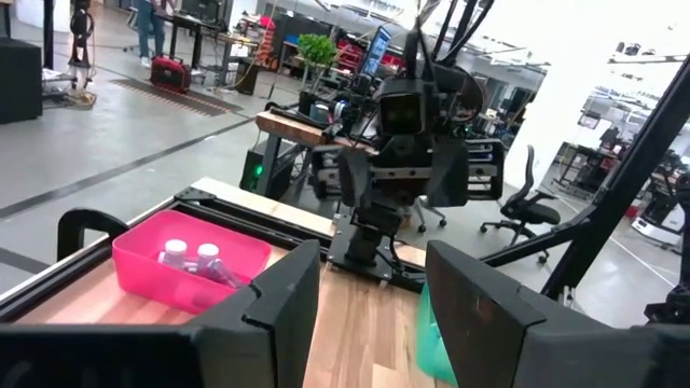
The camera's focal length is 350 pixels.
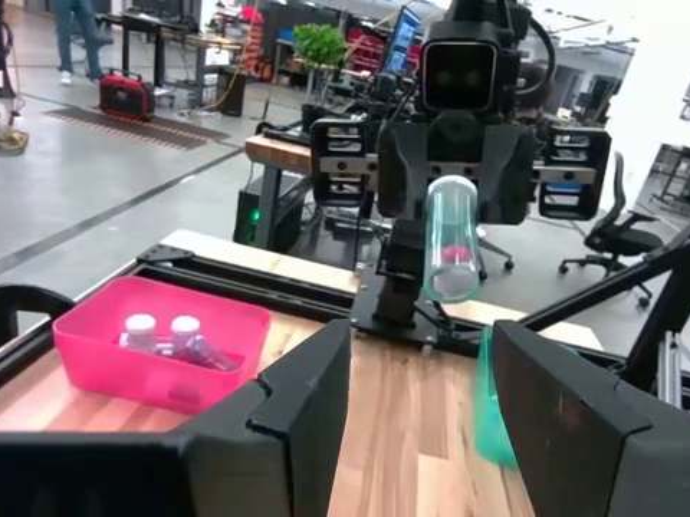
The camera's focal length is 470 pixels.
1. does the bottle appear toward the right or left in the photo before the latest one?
left
